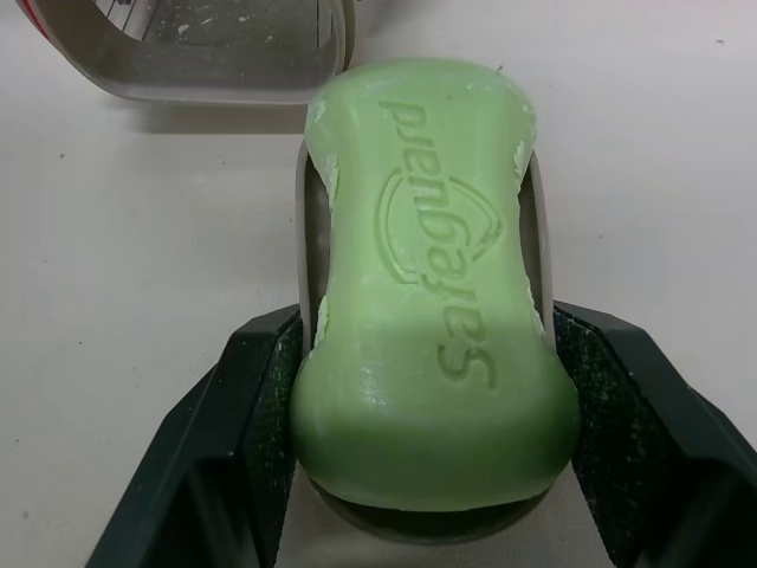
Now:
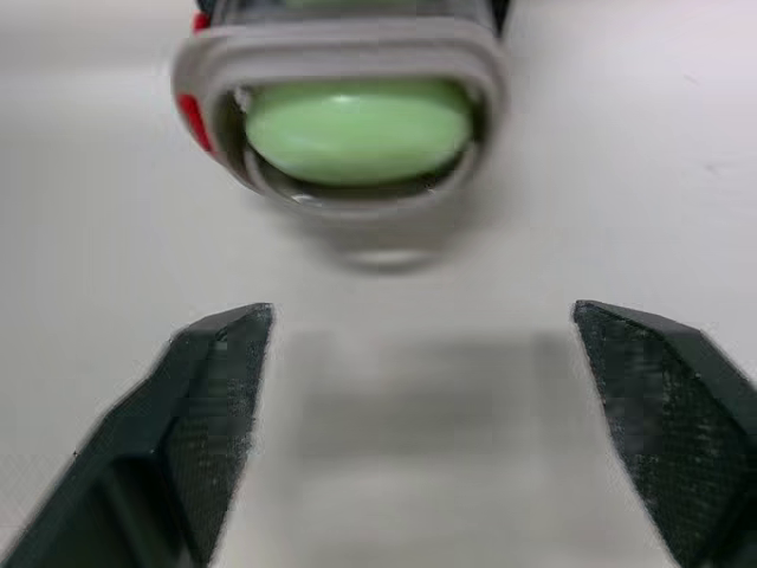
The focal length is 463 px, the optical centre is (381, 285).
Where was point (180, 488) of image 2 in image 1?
on the gripper
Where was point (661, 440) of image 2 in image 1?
on the gripper
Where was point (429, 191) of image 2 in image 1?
moved
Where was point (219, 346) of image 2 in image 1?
on the gripper
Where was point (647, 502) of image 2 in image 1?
on the gripper
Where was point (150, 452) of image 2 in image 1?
on the gripper
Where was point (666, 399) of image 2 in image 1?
on the gripper
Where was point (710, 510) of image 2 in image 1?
on the gripper
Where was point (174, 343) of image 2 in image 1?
on the gripper
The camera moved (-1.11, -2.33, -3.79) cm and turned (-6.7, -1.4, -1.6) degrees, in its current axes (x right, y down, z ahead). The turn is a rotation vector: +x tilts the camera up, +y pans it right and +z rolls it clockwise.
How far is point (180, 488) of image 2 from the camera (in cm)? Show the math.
Same point in image 1: it moves with the camera, so can't triangulate
Depth: about 6.2 cm
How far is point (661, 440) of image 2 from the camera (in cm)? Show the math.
Same point in image 1: it moves with the camera, so can't triangulate
Depth: about 7.2 cm
